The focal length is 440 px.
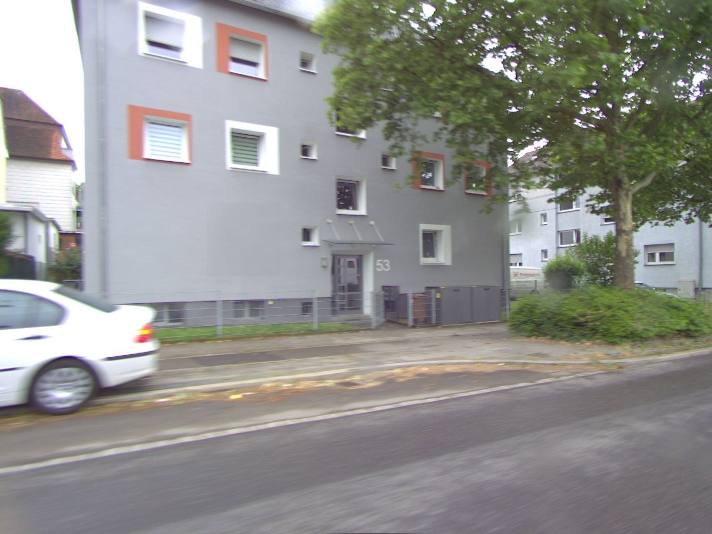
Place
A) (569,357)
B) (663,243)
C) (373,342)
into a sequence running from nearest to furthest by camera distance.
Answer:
(569,357) → (373,342) → (663,243)

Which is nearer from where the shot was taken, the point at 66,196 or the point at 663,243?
the point at 663,243

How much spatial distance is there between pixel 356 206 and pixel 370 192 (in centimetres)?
77

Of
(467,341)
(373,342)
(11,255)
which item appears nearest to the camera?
(467,341)

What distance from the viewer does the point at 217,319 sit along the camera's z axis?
1348 centimetres

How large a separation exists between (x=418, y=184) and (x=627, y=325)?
34.0ft

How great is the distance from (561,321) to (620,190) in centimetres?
386

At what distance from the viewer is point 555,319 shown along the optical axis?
9.29 metres

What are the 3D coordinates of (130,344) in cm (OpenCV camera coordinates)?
(-267, 88, 535)

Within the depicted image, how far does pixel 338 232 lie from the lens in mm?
15462

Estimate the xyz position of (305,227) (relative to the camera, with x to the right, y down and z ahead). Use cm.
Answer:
(-179, -134, 1569)

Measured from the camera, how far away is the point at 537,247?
32.5m

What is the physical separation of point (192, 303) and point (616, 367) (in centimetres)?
1103

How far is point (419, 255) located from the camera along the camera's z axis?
17.0 meters

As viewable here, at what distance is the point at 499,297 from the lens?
19095mm

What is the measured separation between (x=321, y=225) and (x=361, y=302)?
3239 mm

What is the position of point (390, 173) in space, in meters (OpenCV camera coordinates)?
(1.32, -3.39, 16.53)

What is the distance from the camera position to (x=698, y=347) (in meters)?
8.20

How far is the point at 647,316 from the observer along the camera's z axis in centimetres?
839

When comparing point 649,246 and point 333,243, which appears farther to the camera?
point 649,246

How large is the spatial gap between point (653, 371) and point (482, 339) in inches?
140

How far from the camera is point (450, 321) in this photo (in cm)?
1433

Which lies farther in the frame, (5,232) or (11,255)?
(11,255)
